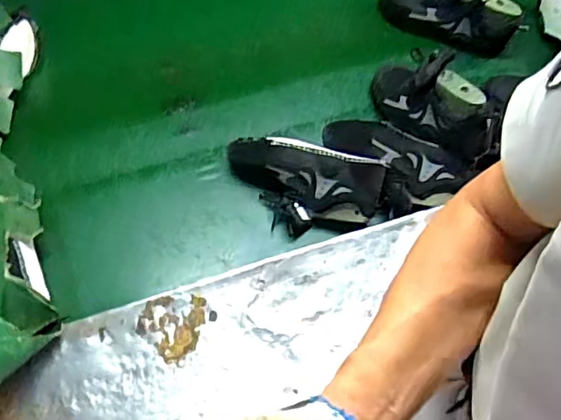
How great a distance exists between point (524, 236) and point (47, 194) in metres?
0.81

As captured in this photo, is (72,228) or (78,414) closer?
(78,414)

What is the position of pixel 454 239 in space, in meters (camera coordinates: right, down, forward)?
(0.144, 0.025, 0.454)

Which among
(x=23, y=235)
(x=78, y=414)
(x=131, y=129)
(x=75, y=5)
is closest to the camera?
(x=78, y=414)

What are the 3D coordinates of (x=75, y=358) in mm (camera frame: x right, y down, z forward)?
(-309, 225, 813)

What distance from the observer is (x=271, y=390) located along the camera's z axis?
81.4 centimetres

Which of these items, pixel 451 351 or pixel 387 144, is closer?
pixel 451 351

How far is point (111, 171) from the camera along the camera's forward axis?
1.01 metres

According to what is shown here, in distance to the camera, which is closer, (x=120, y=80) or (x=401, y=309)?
(x=401, y=309)

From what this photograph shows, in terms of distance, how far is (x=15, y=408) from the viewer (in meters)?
0.78

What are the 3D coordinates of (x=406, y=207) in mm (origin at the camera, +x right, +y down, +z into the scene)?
(223, -4, 973)

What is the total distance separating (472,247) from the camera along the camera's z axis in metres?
0.44

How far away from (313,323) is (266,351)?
3.42 inches

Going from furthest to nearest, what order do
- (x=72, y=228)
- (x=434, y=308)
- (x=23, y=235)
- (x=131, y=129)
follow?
1. (x=131, y=129)
2. (x=72, y=228)
3. (x=23, y=235)
4. (x=434, y=308)

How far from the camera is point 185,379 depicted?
31.94 inches

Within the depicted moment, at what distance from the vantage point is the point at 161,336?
833 mm

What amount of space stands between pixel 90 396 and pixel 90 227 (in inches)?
11.84

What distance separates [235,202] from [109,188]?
0.767 ft

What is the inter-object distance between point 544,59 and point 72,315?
1.07 metres

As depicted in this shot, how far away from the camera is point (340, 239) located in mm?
917

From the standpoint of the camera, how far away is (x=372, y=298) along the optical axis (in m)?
0.89

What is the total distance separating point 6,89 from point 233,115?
0.42 meters

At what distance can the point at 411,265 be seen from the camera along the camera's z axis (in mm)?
468
